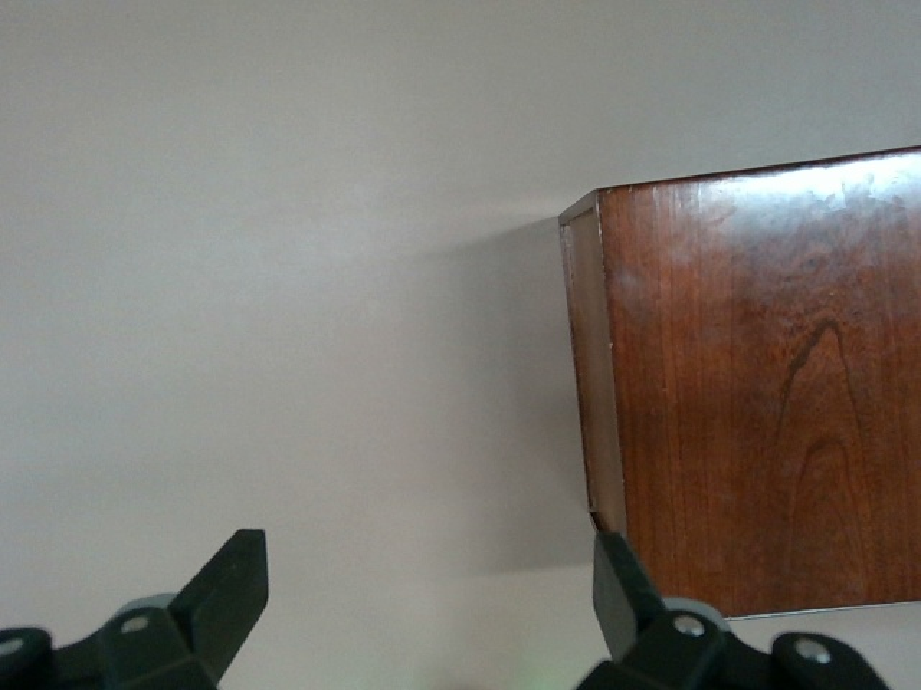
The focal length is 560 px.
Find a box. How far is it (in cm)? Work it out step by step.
Pixel: (749, 390)
Endpoints: (738, 171), (781, 609)
Span in the image = √((781 − 738)² + (609 − 171)²) = 440 px
Actual span ≈ 33.7 cm
Distance = focal length × actual span ÷ span in the image = 560 × 33.7 ÷ 440 = 42.9 cm
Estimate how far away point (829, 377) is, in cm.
40.7
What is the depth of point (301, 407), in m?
0.648
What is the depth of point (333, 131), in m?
0.601
